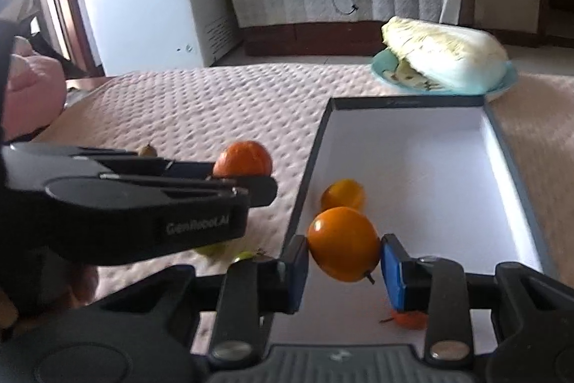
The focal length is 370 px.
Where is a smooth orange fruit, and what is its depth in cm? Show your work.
Pixel: (343, 241)
Opposite edges: (318, 215), (369, 271)
Size in pixels = √((369 − 318)² + (271 − 215)²) = 76 px
Actual size ≈ 2.9 cm
Distance from the camera = focal length × actual size / size in pixels = 370 × 2.9 / 76 = 14.1 cm
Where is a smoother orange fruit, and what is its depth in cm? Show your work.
Pixel: (346, 191)
Opposite edges: (322, 194), (365, 194)
Size in pixels = 365 − 322 = 43 px
Actual size ≈ 3.4 cm
Distance from the camera = focal length × actual size / size in pixels = 370 × 3.4 / 43 = 29.3 cm
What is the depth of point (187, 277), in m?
0.082
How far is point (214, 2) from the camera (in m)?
1.877
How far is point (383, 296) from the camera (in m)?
0.242
